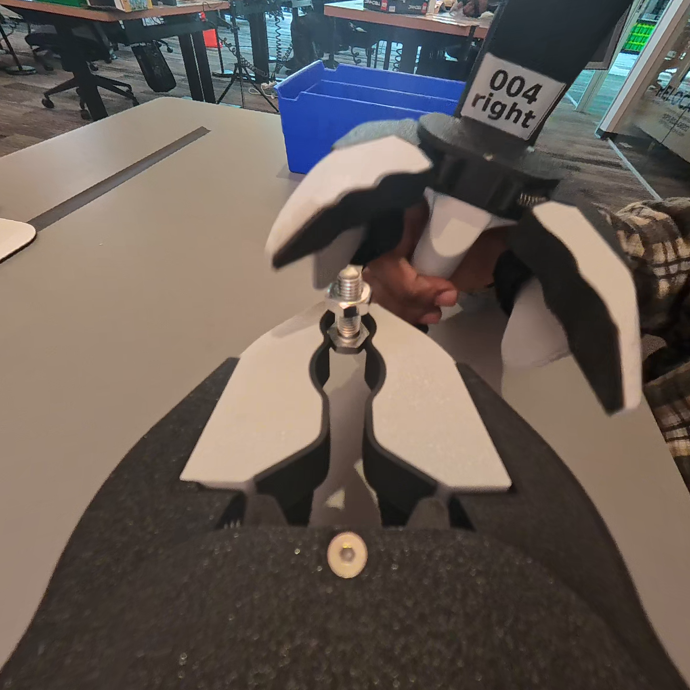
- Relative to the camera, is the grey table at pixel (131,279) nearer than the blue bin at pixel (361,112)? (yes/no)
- yes
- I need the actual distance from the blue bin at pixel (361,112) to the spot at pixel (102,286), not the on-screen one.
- About 34.2 cm, straight-line.
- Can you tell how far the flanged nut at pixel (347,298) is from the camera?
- Its depth is about 9.8 cm.
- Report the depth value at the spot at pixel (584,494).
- Looks like 6.3 cm.
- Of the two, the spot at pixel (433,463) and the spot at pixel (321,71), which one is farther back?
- Probably the spot at pixel (321,71).
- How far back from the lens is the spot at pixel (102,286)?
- Close to 29.0 cm.
